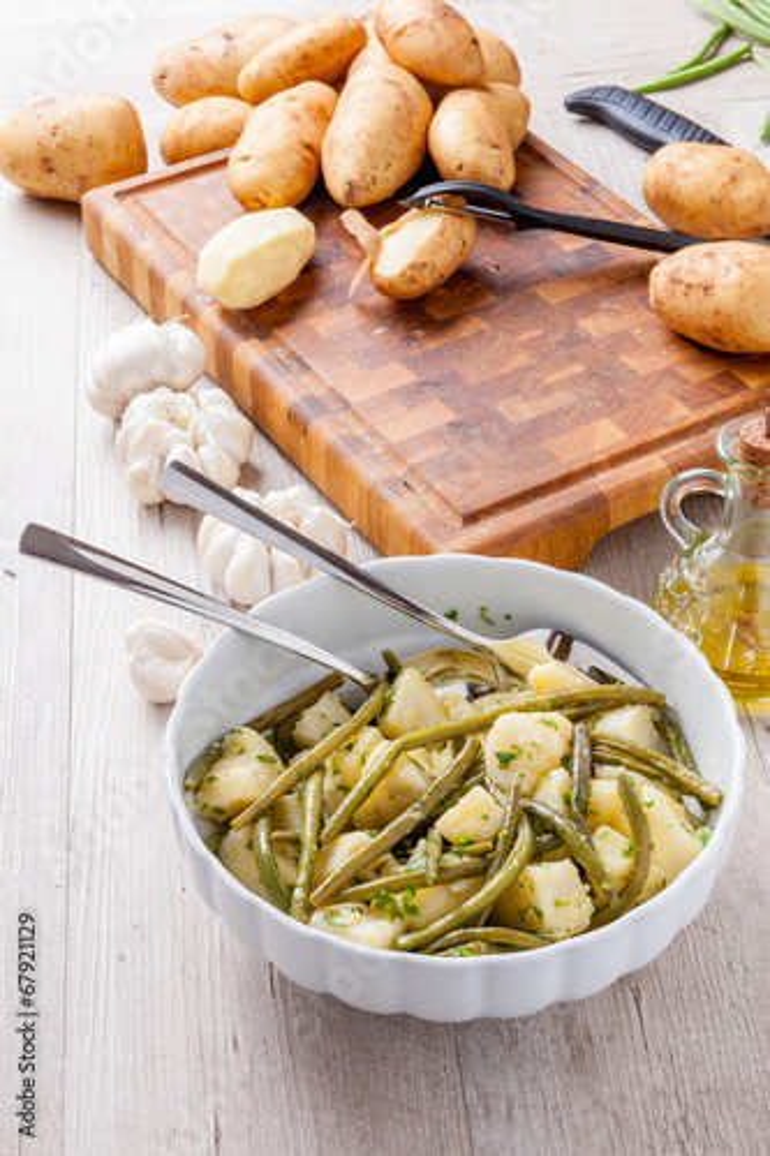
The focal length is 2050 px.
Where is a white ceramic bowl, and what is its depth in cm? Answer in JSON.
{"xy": [361, 639], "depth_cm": 91.1}
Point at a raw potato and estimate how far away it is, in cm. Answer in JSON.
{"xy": [213, 58], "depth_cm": 127.6}
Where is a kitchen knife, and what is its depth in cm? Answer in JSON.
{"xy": [637, 116], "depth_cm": 128.5}
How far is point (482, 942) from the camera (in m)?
0.779
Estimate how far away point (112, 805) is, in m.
0.904
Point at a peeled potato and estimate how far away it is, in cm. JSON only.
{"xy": [415, 250], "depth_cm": 109.5}
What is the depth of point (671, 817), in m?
0.812
